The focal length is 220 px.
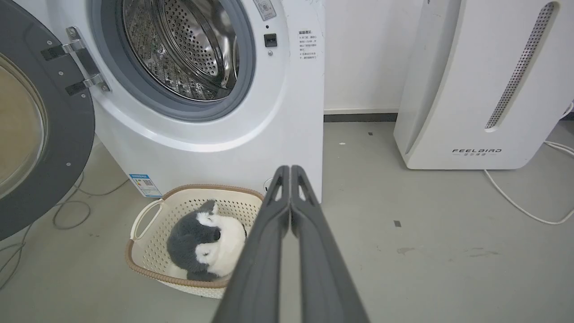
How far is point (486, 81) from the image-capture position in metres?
0.517

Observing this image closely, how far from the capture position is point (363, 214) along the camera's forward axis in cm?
66.0

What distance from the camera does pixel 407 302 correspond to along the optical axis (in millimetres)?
475

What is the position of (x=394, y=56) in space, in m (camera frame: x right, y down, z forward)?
(0.415, -0.388, 0.827)

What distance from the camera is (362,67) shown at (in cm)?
86.8

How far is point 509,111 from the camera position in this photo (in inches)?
21.91

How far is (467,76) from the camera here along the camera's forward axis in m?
0.518

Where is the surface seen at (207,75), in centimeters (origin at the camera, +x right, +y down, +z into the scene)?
(-29.9, -32.2, 84.3)

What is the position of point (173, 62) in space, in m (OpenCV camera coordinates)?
(-0.394, -0.340, 0.767)

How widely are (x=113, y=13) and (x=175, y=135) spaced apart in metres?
0.284

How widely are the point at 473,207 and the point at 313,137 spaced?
54.3 cm

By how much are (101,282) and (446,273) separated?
34.90 inches

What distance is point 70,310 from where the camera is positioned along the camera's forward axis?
1.694 feet

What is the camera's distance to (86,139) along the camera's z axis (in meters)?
0.484

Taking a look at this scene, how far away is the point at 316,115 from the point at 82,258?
79.2cm

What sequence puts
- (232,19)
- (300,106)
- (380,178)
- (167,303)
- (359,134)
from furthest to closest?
(359,134)
(380,178)
(167,303)
(300,106)
(232,19)

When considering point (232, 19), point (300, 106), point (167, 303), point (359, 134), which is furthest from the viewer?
point (359, 134)

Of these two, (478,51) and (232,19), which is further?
(478,51)

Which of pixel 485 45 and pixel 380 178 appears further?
pixel 380 178

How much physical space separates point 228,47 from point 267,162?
1.555 feet

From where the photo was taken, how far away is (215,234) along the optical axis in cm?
46.0

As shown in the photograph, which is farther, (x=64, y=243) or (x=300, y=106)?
(x=64, y=243)

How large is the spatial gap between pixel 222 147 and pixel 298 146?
19.5 cm
